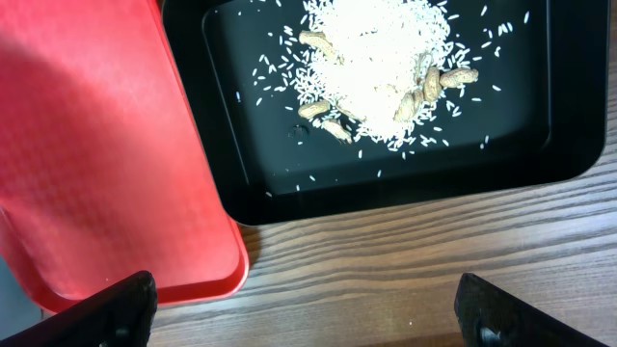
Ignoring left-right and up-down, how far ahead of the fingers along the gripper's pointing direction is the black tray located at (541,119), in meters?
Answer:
About 0.156 meters.
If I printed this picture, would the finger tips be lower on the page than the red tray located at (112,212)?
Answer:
Yes.
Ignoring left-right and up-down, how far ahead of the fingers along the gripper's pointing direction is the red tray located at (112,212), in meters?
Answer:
About 0.206 meters.
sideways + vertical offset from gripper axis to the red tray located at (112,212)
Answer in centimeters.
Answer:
Left by 20.4 centimeters and down by 10.2 centimeters.
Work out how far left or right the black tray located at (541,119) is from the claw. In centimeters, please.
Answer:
Right by 17.5 centimeters.
